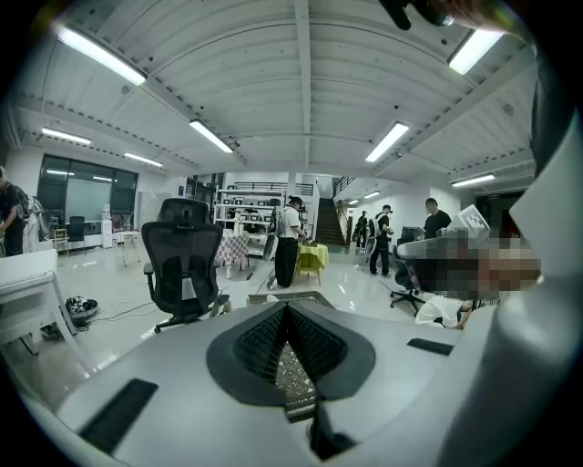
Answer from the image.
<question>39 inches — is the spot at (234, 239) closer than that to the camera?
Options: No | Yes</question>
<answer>No</answer>
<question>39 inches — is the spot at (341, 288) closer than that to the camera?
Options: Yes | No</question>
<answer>No</answer>
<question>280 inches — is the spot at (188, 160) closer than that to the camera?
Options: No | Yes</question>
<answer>Yes</answer>
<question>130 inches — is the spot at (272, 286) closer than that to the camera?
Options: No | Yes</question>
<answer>Yes</answer>
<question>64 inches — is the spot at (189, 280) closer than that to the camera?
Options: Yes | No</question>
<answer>Yes</answer>
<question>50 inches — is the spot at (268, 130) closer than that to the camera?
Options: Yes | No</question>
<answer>No</answer>
